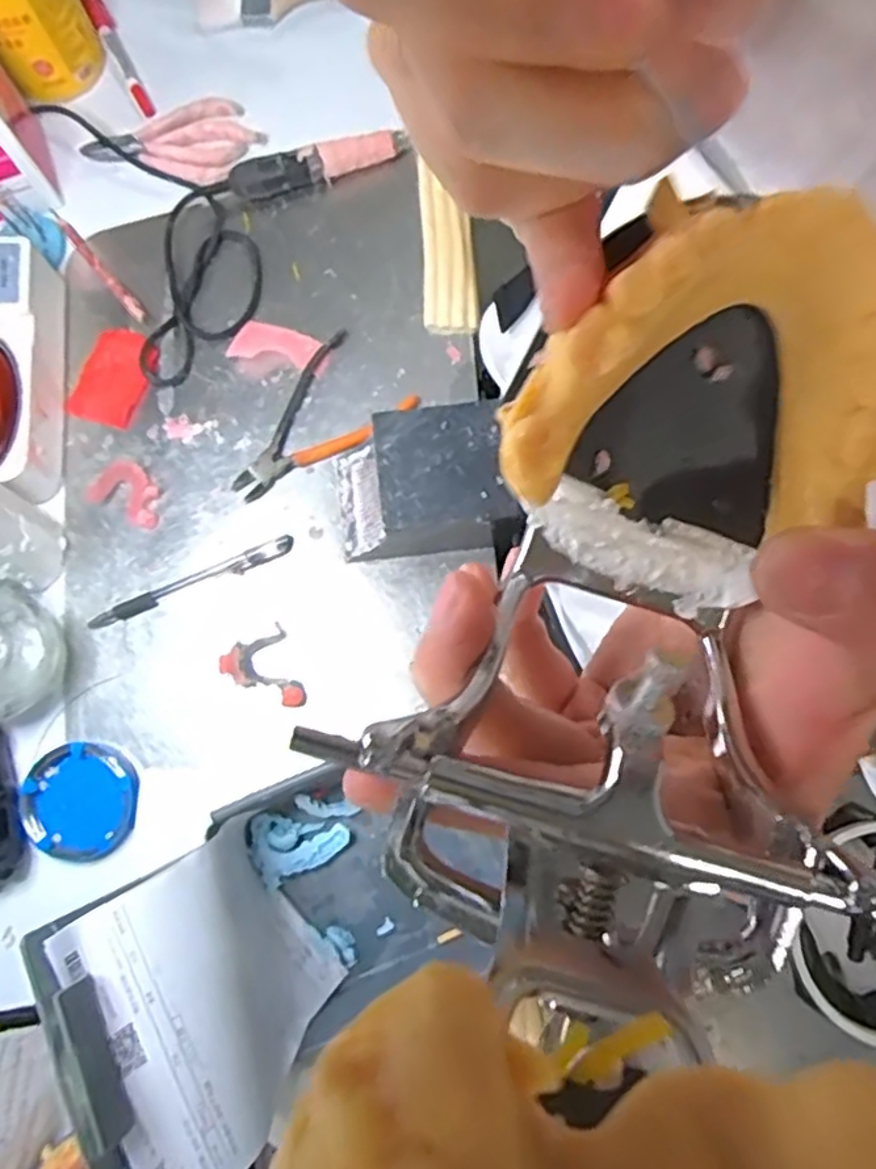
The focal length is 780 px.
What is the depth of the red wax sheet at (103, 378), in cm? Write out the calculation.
Edge pixels: (137, 332), (93, 423)
Actual span parallel to the image plane ≈ 8.0 cm
Span in pixels = sqrt((137 - 93)^2 + (423 - 332)^2) = 101 px
Depth = focal length * actual span / span in pixels = 780 * 8.0 / 101 = 61.8 cm
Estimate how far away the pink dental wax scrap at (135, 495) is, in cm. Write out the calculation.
Edge pixels: (90, 484), (159, 521)
Actual span parallel to the image plane ≈ 6.0 cm
Span in pixels = sqrt((159 - 90)^2 + (521 - 484)^2) = 78 px
Depth = focal length * actual span / span in pixels = 780 * 6.0 / 78 = 60.0 cm
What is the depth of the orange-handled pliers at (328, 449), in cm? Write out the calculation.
Edge pixels: (232, 489), (419, 397)
Actual span parallel to the image plane ≈ 16.1 cm
Span in pixels = sqrt((419 - 232)^2 + (489 - 397)^2) = 208 px
Depth = focal length * actual span / span in pixels = 780 * 16.1 / 208 = 60.4 cm
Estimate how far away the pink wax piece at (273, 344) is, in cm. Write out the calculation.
Edge pixels: (230, 342), (311, 358)
Actual span parallel to the image plane ≈ 6.5 cm
Span in pixels = sqrt((311 - 230)^2 + (358 - 342)^2) = 83 px
Depth = focal length * actual span / span in pixels = 780 * 6.5 / 83 = 61.1 cm
